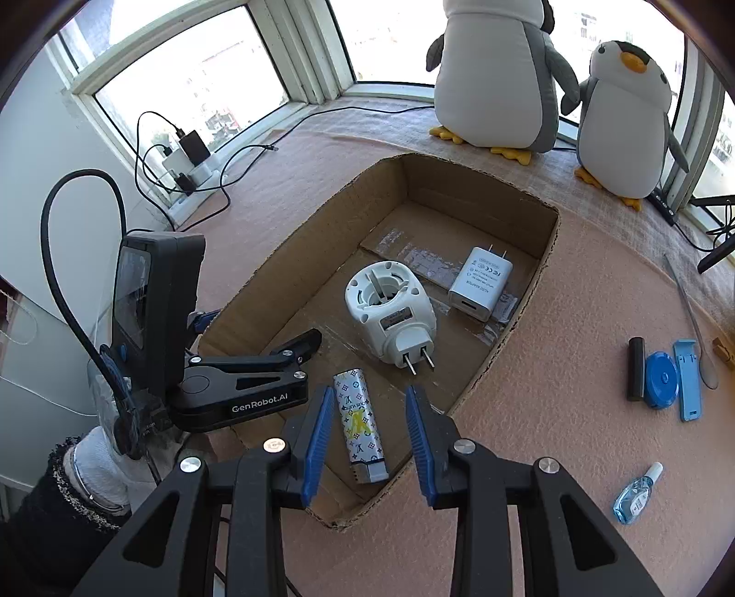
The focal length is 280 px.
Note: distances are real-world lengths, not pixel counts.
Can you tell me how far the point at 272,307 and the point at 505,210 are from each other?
0.715 ft

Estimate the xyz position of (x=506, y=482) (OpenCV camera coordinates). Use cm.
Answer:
(3.8, 4.5, 6.1)

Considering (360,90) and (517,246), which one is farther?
(360,90)

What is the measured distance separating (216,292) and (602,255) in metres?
0.430

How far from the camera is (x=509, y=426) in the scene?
0.174 meters

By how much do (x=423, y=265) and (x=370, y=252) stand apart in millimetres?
55

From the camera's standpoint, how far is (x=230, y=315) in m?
0.207

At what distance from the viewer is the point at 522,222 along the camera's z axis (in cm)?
20.4

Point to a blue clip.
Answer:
(688, 381)

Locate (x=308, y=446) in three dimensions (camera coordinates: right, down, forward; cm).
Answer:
(-1.8, 3.8, 7.7)

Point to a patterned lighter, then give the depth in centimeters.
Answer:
(359,424), 18.5 centimeters

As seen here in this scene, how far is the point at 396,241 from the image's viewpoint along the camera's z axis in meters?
0.261

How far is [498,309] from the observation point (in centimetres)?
21.0

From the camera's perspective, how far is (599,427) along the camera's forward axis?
151mm

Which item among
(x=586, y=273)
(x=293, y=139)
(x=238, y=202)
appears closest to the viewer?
(x=586, y=273)

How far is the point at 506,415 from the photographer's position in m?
0.178

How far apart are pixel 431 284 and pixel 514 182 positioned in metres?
0.184

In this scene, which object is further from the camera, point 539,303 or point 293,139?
point 293,139

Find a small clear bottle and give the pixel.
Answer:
(636,494)

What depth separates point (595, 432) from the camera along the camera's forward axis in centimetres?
15.1

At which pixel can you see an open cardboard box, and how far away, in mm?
(476,344), 204 mm

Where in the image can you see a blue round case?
(662,385)

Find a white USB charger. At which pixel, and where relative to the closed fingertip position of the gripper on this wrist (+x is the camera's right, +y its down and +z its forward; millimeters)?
[480, 283], offset (81, -62, 65)
